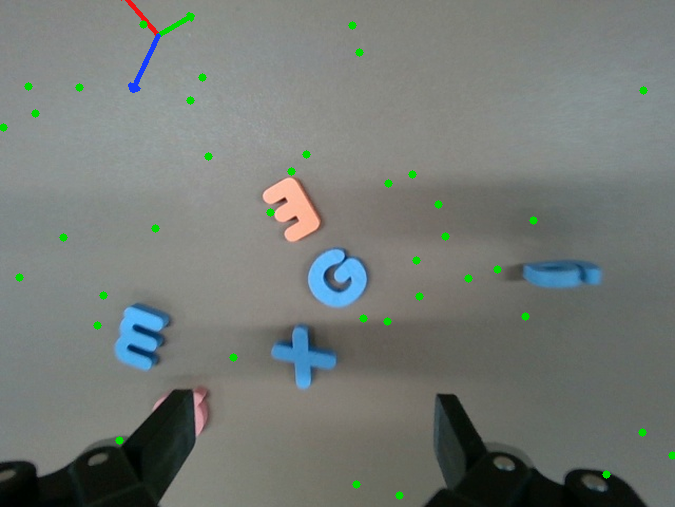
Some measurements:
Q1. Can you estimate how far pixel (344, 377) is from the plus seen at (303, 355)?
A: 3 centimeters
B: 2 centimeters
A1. A

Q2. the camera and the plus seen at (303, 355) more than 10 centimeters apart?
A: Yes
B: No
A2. A

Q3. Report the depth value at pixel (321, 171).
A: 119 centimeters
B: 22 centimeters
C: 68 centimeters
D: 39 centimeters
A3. B

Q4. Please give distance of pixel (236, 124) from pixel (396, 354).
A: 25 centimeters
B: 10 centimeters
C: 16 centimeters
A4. C

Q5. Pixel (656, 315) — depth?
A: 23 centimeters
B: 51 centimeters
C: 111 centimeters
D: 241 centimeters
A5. A

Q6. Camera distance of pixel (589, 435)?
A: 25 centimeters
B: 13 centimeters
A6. A

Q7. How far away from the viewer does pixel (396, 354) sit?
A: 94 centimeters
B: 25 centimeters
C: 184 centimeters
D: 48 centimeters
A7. B

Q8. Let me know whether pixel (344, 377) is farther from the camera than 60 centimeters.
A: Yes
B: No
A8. B

